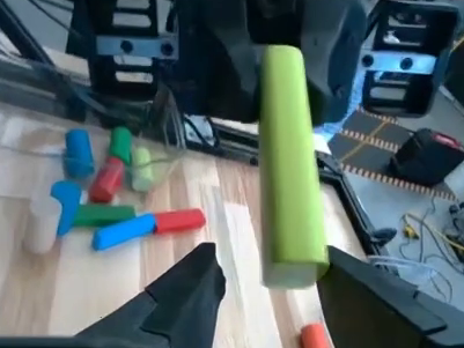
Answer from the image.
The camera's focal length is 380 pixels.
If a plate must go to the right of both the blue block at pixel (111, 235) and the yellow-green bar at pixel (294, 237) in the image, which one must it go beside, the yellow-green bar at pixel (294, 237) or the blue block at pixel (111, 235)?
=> the yellow-green bar
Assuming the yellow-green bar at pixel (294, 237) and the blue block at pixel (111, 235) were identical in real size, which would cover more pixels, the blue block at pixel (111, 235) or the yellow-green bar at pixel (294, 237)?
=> the yellow-green bar
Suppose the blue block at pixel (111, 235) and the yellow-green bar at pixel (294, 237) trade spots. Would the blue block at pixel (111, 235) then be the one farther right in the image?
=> yes
